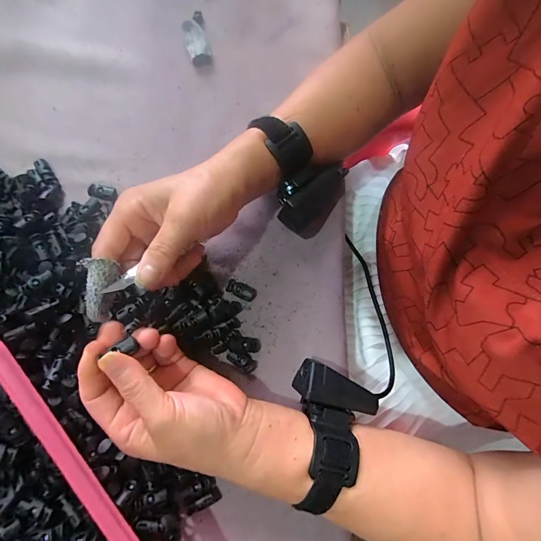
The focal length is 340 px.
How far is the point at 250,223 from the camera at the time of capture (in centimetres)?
35.2

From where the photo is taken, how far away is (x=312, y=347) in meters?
0.323

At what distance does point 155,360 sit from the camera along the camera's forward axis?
269mm

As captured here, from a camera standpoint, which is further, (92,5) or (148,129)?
(92,5)

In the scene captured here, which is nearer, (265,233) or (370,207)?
(265,233)

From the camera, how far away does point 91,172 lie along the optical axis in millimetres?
363

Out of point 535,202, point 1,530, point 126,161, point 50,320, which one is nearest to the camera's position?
point 535,202

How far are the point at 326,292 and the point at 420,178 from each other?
13.5cm

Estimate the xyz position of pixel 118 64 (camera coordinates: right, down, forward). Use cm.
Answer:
(-17.5, -23.8, 39.2)

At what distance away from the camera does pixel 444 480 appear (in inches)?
10.19

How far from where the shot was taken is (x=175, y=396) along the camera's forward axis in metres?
0.233

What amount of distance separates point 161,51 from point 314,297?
13.15 inches

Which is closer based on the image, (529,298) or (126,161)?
(529,298)

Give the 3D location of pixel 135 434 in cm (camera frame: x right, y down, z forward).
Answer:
(-9.3, 11.3, 23.4)

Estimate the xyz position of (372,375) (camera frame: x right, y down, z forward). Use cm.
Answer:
(11.8, 12.2, 39.2)

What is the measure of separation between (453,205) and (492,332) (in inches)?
3.27

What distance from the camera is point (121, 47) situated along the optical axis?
0.396m

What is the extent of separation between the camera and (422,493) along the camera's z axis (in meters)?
0.252

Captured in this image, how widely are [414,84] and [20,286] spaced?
40.1 cm

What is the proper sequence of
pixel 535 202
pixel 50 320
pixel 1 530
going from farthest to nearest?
pixel 50 320 > pixel 1 530 > pixel 535 202

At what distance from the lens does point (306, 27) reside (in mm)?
404

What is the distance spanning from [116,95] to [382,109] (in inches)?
11.39

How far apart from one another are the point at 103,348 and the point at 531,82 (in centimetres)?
30.3
